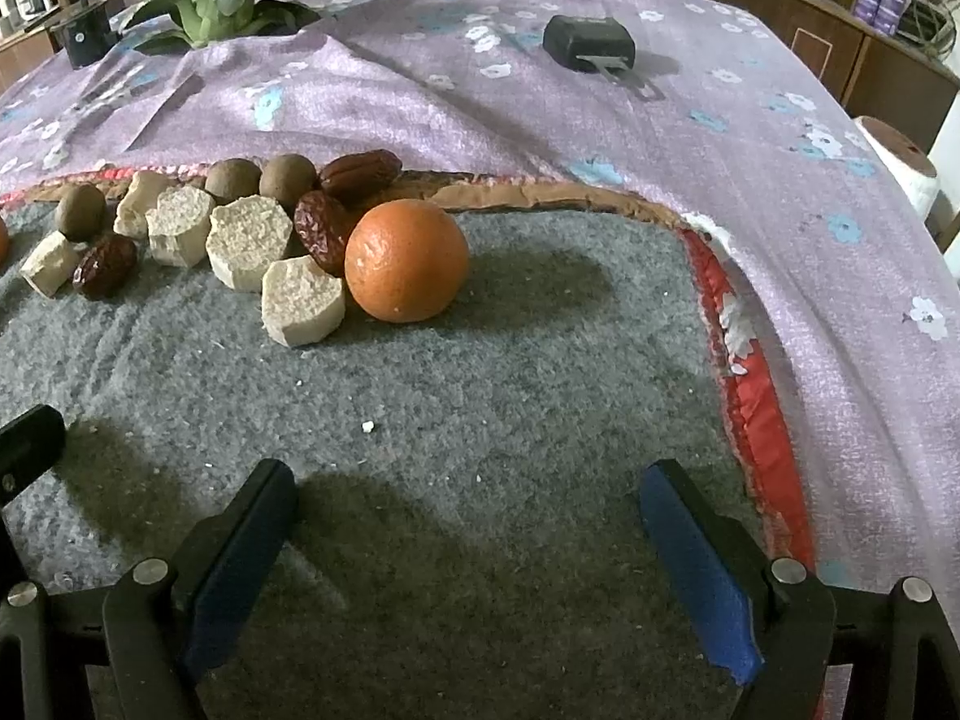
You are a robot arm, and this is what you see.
(1) If a laser dot intended for the large orange at (408, 254) fell on the similar pale chunk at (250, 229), would the dot be off to the right or left of where it should be?
Solution: Left.
(2) If this photo were flipped top-to-bottom, would the similar pale chunk appear to the right or left of the large orange at (408, 254)?
Solution: Left.
